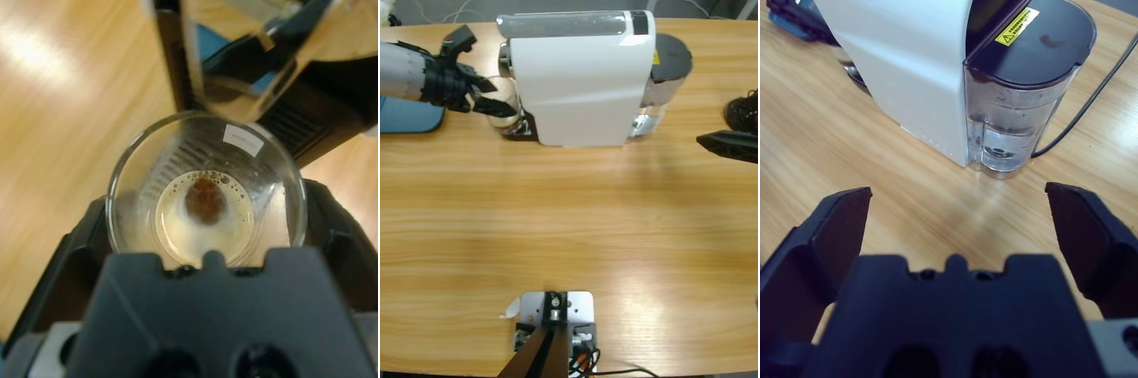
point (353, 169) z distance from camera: 20.1 cm.
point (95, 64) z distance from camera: 22.2 cm.
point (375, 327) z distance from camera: 4.4 cm.
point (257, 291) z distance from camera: 4.8 cm.
